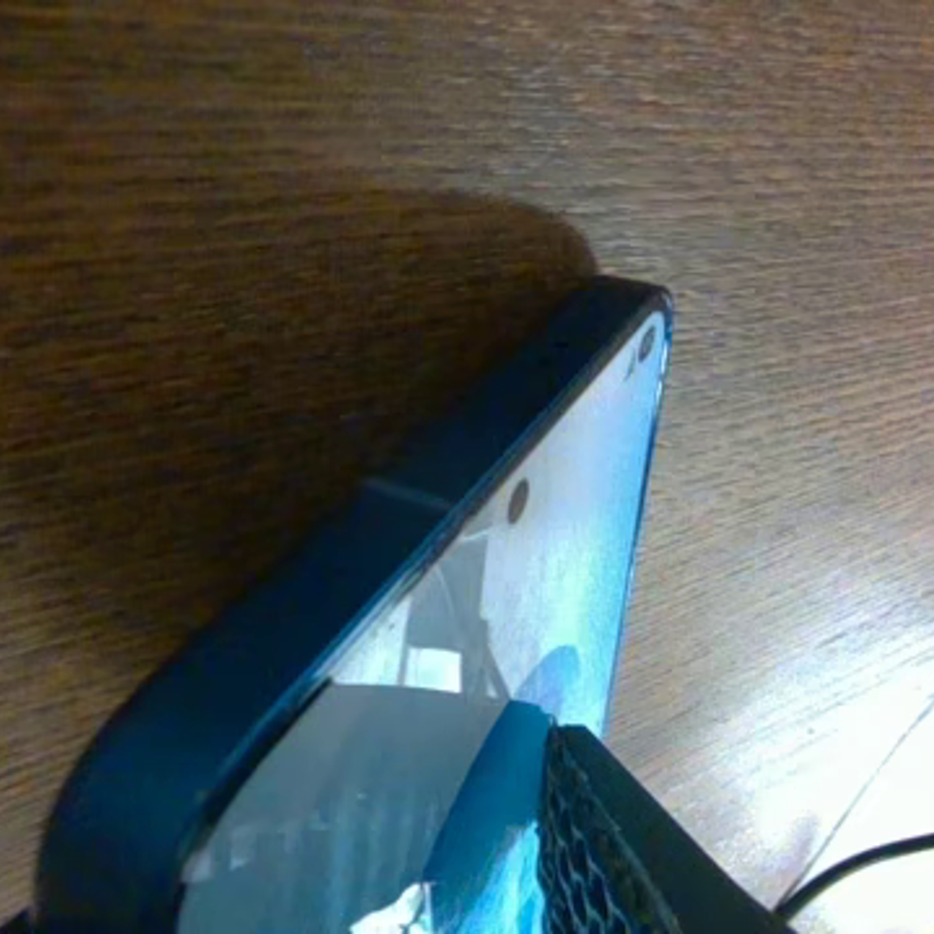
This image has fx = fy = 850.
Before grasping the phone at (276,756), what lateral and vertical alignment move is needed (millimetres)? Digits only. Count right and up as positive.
-10, 25
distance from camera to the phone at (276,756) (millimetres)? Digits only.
63
